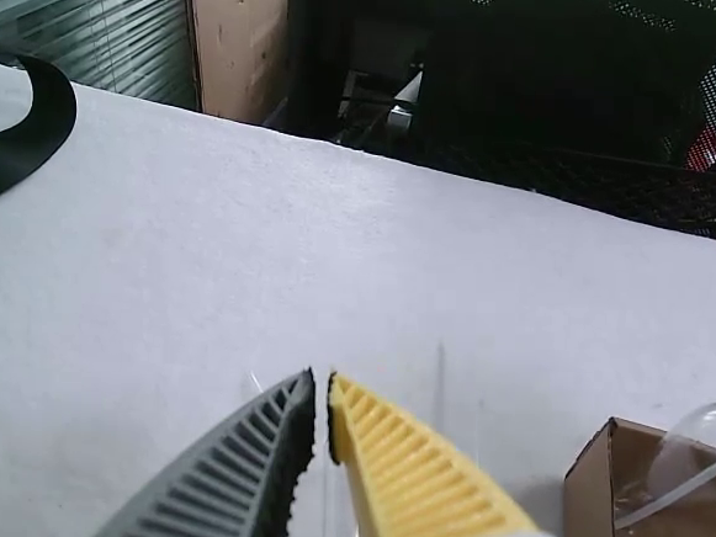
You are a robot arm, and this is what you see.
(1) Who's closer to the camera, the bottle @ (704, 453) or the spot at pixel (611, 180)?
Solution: The bottle @ (704, 453).
